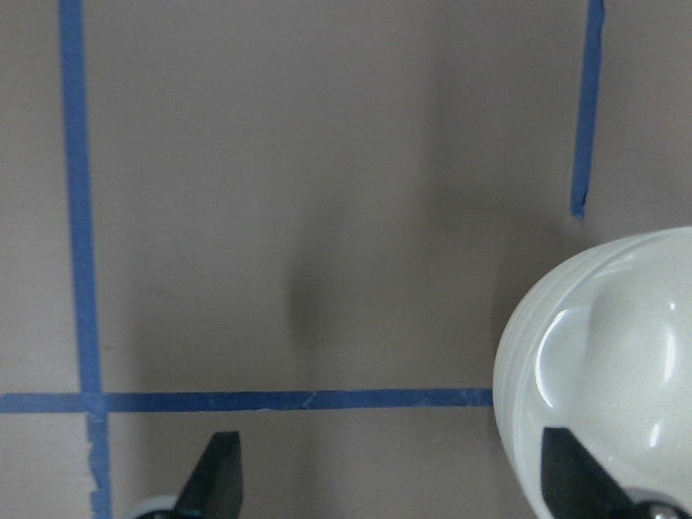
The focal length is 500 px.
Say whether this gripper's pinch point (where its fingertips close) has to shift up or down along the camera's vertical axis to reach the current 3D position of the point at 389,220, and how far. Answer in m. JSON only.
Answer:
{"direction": "up", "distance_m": 0.080}

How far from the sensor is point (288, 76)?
260 mm

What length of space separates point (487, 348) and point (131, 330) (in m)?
0.198

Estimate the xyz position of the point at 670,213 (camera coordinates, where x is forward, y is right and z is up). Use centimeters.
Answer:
(29.3, 18.8, 2.6)

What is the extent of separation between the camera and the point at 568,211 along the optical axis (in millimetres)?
285

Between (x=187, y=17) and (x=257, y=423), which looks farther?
(x=257, y=423)

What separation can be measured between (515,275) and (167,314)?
0.195 m

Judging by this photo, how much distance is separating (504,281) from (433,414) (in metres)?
0.088

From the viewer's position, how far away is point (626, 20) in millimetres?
275

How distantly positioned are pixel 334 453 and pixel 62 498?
152mm

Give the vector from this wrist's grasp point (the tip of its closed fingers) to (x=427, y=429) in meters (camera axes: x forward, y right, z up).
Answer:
(0.132, 0.033, -0.042)

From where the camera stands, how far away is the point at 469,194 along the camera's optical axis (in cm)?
27.8

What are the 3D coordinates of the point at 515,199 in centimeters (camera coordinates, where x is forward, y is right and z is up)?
(28.1, 9.2, 3.3)

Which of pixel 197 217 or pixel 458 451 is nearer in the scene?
pixel 197 217

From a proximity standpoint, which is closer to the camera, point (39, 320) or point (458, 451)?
point (39, 320)

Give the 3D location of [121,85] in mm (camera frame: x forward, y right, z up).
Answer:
(252, -116, 87)

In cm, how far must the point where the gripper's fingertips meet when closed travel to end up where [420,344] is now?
12.8

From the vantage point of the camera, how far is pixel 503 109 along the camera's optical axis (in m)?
0.274

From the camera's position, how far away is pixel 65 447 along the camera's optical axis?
0.271 metres

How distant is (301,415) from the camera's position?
283 mm

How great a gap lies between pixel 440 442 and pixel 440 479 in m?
0.023

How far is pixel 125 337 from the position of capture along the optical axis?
0.267 m

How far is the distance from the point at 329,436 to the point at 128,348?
0.121 metres

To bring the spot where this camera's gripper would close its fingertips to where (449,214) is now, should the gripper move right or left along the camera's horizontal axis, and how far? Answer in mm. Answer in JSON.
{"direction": "right", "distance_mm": 43}

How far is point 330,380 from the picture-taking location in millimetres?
282
